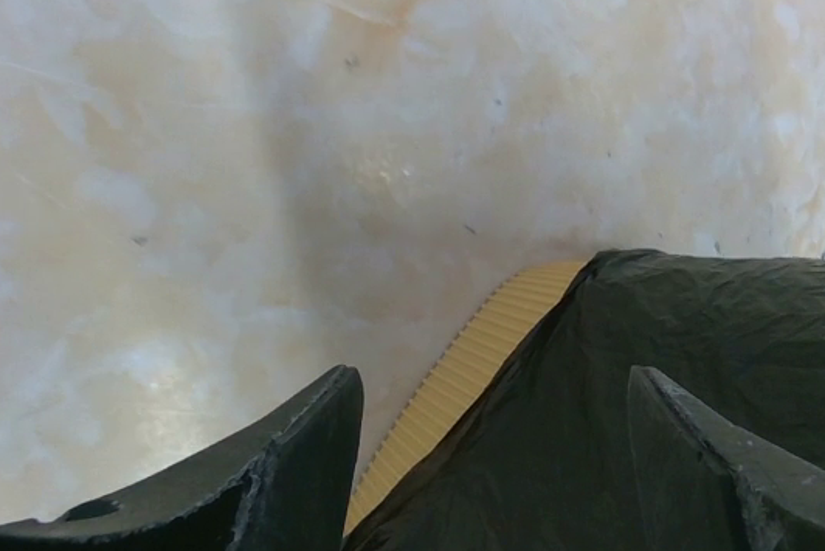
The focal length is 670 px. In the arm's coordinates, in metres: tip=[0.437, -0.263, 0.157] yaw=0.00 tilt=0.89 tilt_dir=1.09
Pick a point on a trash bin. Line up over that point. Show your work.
Trash bin: pixel (453, 391)
Where the gripper would land: (320, 311)
Offset right in the picture ≈ 0.047 m
Offset up in the picture ≈ -0.033 m
Picture right, in the arm's axes = (cos(yaw), sin(yaw)) = (cos(0.00), sin(0.00)) = (1.000, 0.000)
Picture up, in the arm's axes = (-sin(yaw), cos(yaw)) = (0.000, 1.000)
Move = offset right * picture right + offset up * picture up = 0.047 * (1.000, 0.000) + (-0.033) * (0.000, 1.000) = (0.047, -0.033) m
New position = tip + move = (0.437, -0.263) + (0.047, -0.033) = (0.484, -0.296) m
Length of the move = sqrt(0.047^2 + (-0.033)^2) = 0.057 m
Already lined up (within 0.02 m)? 0.057 >= 0.02, so no
